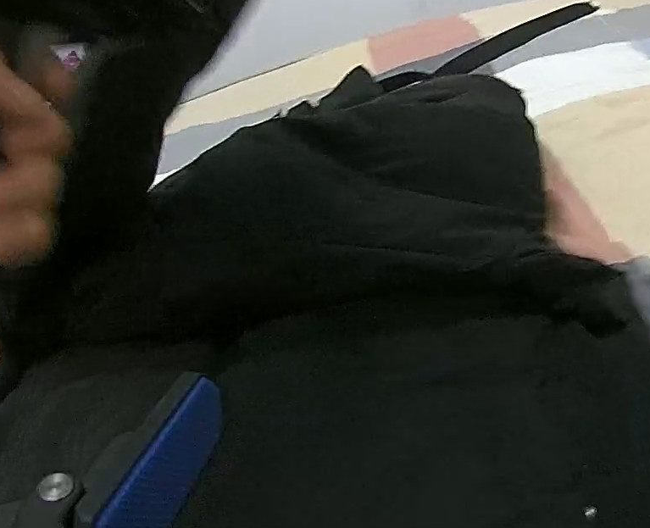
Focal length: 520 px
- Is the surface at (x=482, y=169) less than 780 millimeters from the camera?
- yep
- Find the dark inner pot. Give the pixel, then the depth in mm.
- I can't spot any dark inner pot.
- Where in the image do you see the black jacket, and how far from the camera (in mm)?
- (x=377, y=263), 298 millimeters
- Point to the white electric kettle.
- I can't answer that: there isn't a white electric kettle in the photo.
